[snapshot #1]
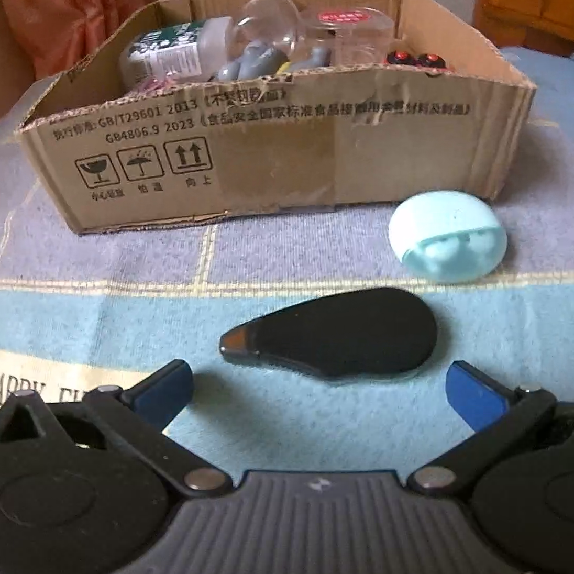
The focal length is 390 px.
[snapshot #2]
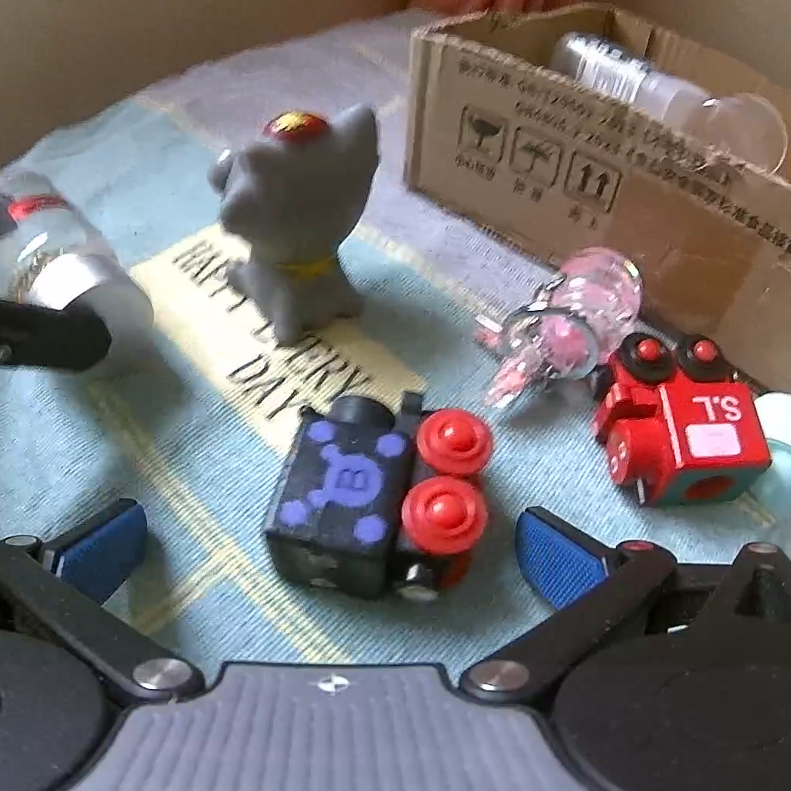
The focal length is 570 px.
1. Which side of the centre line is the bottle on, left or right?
Right
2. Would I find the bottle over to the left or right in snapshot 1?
Left
